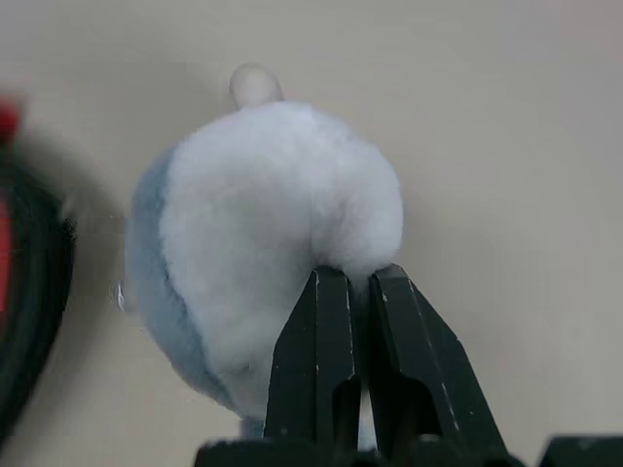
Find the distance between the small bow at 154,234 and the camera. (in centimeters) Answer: not in view
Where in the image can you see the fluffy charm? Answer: 264,234
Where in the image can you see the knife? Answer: not in the image
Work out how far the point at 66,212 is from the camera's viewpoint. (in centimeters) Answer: about 15.9 cm
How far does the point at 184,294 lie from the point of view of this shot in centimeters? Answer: about 8.8 cm
